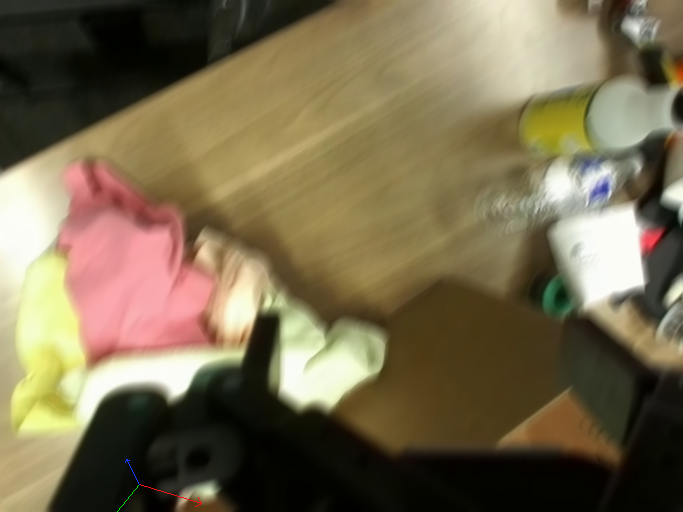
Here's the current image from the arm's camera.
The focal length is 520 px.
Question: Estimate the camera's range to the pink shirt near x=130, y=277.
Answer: 39.7 cm

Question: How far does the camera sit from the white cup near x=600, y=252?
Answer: 60.5 cm

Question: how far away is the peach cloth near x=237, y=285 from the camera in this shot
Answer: 42.0 cm

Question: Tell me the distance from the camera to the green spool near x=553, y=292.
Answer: 64.0 cm

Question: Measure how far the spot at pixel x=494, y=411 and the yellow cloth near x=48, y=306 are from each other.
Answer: 38.7 cm

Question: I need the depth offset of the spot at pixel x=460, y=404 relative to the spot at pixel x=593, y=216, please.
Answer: -15.9 cm

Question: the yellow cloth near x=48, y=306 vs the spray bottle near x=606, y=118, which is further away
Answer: the spray bottle

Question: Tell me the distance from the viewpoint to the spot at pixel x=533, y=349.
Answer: 44.9 cm

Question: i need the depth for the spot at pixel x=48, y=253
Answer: 44.6 cm

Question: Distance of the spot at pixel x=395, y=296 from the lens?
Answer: 61.2 cm

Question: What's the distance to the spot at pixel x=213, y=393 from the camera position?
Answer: 11.1 cm

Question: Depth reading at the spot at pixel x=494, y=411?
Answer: 41.5 cm

